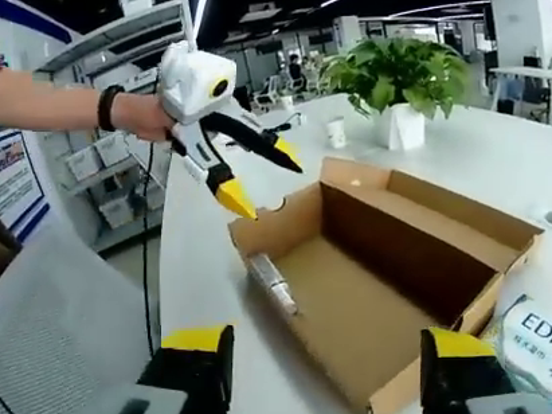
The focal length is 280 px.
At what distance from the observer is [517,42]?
2.971m

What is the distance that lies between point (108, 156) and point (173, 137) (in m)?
2.176

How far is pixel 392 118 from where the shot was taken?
63.3 cm

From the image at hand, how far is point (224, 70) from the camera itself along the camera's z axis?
26.5cm

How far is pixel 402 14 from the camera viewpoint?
4774mm

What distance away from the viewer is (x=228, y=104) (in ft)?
1.066

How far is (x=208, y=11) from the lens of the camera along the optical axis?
4.304m

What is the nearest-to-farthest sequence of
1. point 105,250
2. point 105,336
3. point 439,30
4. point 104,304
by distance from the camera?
point 105,336 < point 104,304 < point 105,250 < point 439,30

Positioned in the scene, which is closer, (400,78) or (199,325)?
(199,325)

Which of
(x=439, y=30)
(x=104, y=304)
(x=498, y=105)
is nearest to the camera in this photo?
(x=104, y=304)

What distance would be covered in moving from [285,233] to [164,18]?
2.537 m

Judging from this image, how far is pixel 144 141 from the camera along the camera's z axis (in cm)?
113.3

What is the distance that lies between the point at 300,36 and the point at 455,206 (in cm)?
656.0

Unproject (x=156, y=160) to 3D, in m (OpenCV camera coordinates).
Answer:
(-0.535, -0.197, 1.168)

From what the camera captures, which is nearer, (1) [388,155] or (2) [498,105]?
(1) [388,155]

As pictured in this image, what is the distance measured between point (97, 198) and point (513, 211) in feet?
10.007

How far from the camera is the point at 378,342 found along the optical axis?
0.827 feet

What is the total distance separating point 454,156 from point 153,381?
27.75 inches

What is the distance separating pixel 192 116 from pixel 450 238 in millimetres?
358

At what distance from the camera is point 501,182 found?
425 mm

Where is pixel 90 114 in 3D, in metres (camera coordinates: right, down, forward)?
(-0.244, -0.112, 0.294)

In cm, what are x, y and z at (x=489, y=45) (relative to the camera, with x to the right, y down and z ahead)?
(401.1, -321.6, 367.5)

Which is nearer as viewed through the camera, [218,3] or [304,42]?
[218,3]
